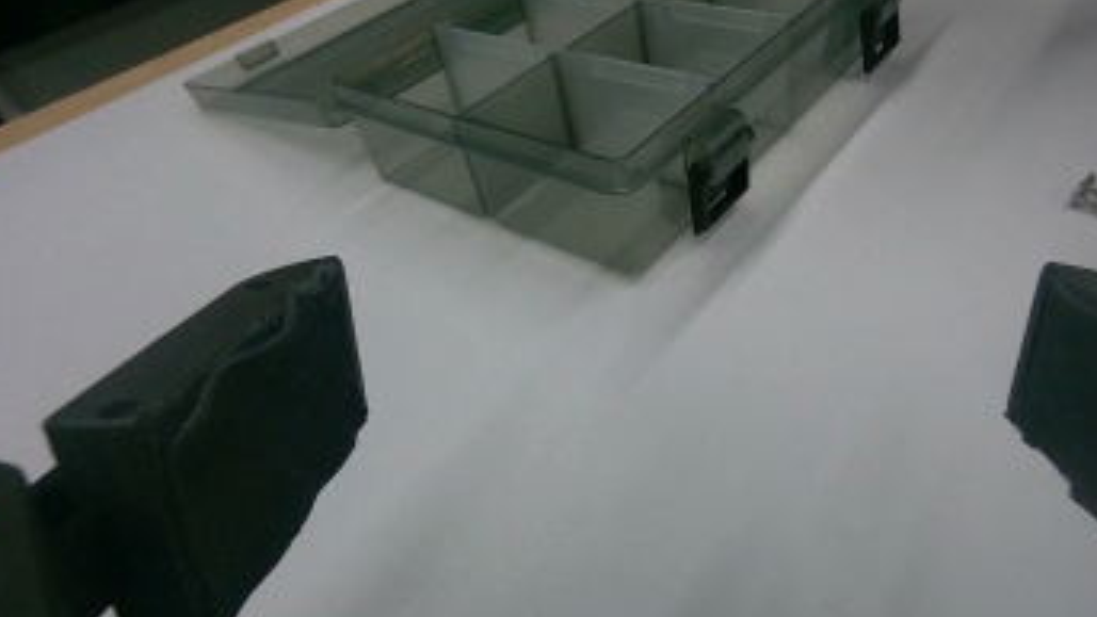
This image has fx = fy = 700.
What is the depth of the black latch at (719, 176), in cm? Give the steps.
Real size ~ 3.0 cm
Edge pixels: (719, 116), (719, 215)
Apparent size = 215 - 116 = 99 px
Distance = focal length * real size / apparent size = 700 * 3.0 / 99 = 21.2 cm
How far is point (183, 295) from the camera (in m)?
0.231
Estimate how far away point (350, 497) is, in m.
0.166
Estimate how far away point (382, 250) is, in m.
0.236
